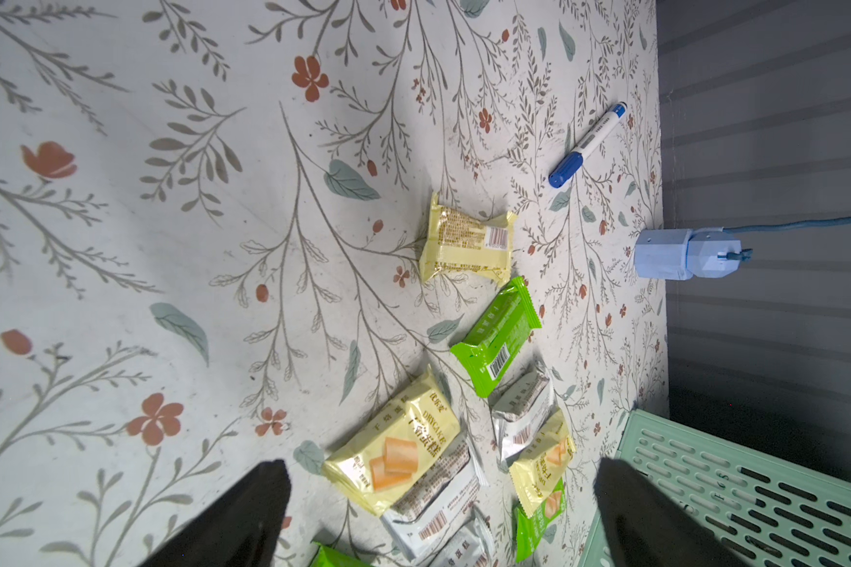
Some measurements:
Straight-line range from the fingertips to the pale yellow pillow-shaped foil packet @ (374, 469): 0.112 meters.
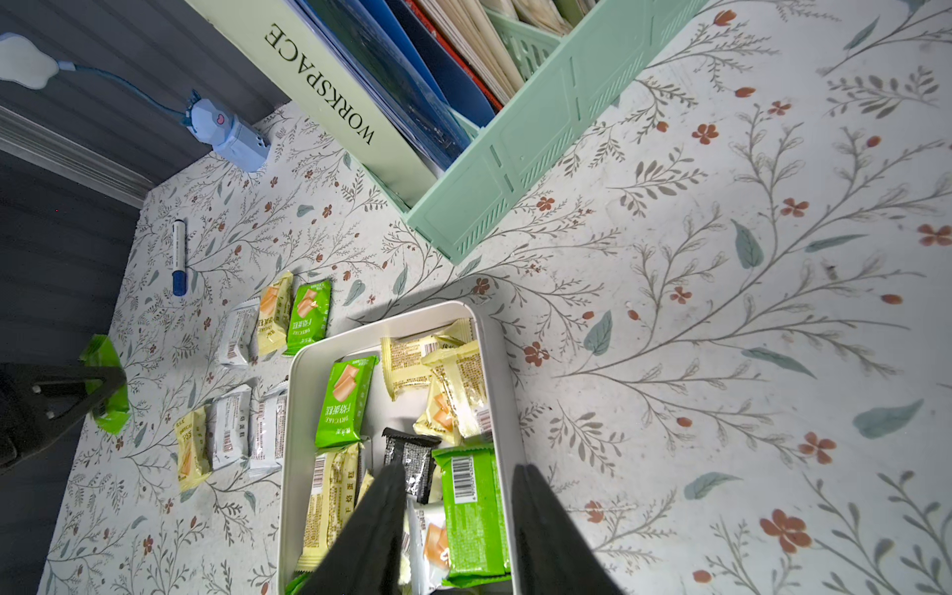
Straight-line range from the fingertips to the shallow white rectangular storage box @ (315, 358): 0.260 meters.
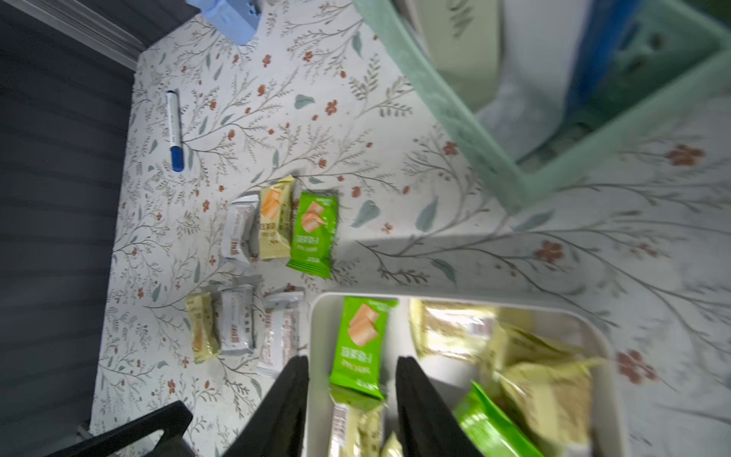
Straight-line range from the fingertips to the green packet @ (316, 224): 0.187 meters.
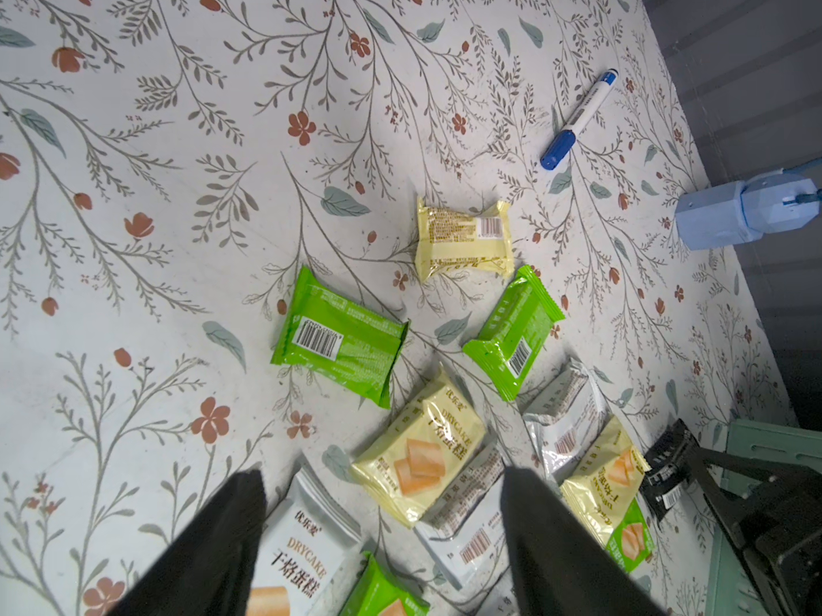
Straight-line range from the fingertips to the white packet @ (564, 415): 0.233 meters.
